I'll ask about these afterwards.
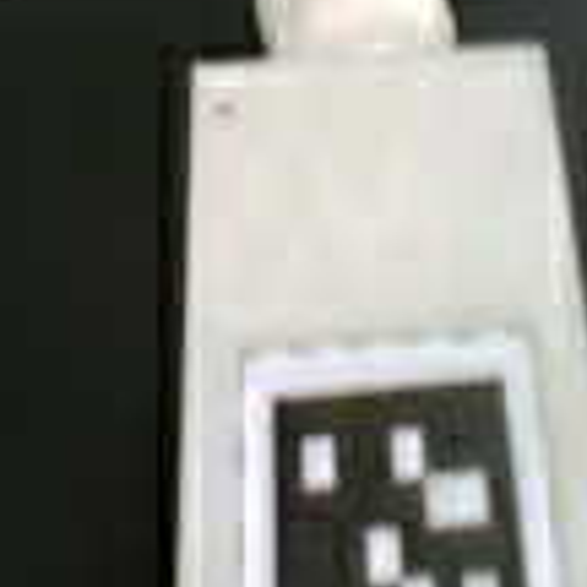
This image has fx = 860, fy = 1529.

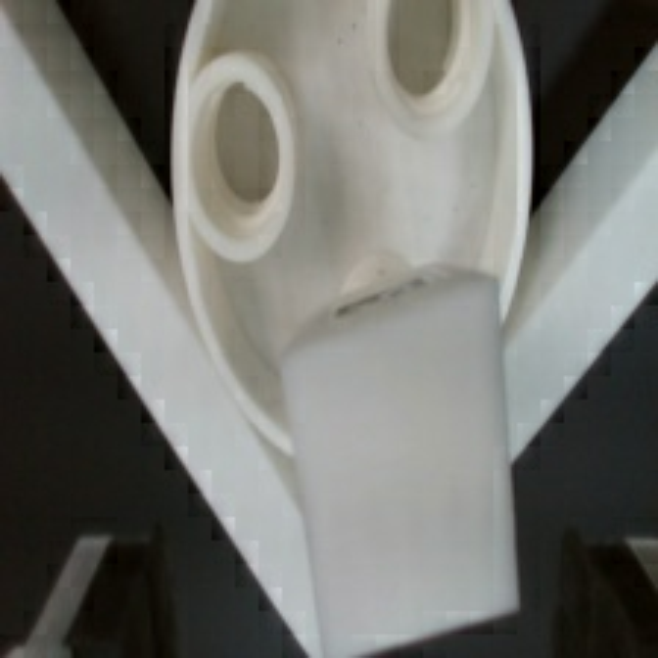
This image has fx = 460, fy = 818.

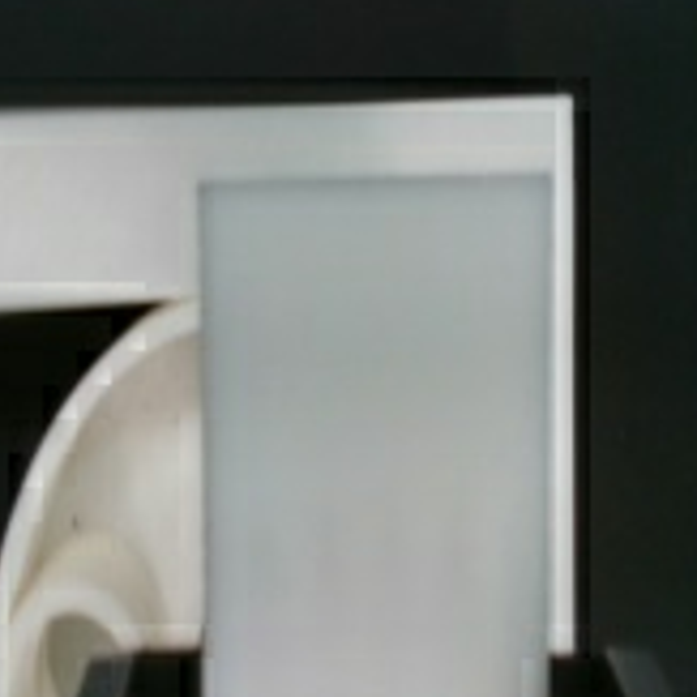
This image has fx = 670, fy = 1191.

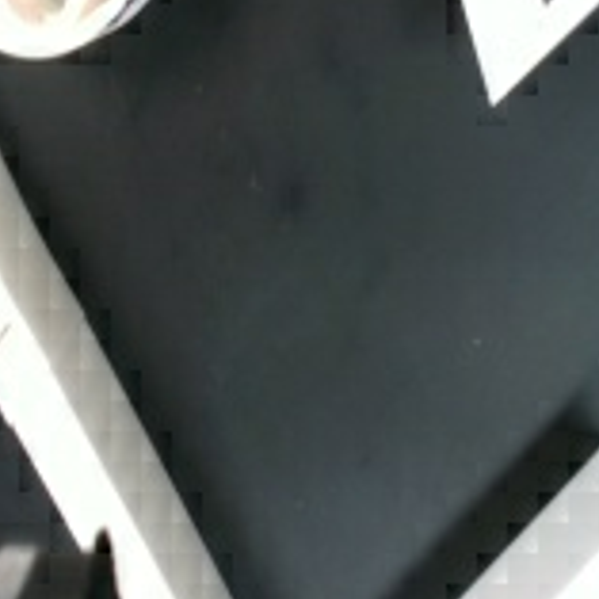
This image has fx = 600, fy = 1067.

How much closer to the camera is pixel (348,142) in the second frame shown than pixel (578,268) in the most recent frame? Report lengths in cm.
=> 7.7 cm.
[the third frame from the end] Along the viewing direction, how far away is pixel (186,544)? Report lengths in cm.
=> ~18.8 cm.
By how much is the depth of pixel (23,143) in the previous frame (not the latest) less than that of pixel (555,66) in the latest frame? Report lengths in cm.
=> 8.9 cm.
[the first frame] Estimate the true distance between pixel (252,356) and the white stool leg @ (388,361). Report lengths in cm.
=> ~1.1 cm.
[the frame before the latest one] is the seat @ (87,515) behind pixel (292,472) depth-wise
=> Yes.
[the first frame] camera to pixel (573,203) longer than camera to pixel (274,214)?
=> Yes.
